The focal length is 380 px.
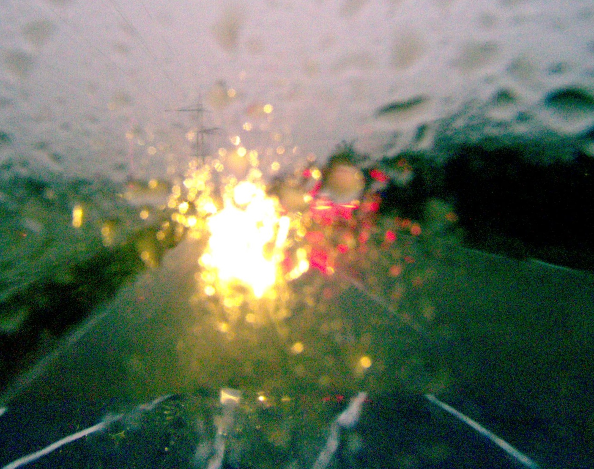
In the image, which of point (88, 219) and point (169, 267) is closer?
point (169, 267)

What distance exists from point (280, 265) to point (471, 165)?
1542 cm

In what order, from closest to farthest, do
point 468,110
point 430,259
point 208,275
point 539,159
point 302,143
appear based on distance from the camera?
1. point 302,143
2. point 208,275
3. point 430,259
4. point 539,159
5. point 468,110

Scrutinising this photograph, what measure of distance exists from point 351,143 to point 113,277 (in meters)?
44.6

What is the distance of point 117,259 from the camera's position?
999 centimetres

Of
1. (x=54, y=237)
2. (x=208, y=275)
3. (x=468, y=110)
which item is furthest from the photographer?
(x=54, y=237)

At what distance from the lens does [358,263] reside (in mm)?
9586

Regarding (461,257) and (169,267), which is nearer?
(169,267)

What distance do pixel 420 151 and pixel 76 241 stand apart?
1299 inches

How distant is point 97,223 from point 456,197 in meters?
56.0

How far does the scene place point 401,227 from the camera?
60.1 feet

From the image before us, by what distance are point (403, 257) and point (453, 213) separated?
9893mm

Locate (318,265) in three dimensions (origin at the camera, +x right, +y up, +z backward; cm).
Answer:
(61, -105, -1360)

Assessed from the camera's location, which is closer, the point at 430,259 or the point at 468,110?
the point at 430,259

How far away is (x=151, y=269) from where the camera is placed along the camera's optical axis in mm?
8872

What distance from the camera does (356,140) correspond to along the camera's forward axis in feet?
163

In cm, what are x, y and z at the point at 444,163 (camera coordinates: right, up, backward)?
(879, 451, -2541)

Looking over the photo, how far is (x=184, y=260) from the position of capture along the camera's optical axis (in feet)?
32.2

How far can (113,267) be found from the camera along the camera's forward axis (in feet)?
28.1

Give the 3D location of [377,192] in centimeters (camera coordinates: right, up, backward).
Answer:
(570, 325, -3005)

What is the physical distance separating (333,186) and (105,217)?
5211cm

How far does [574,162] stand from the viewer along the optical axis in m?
14.4

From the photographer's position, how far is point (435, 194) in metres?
23.0
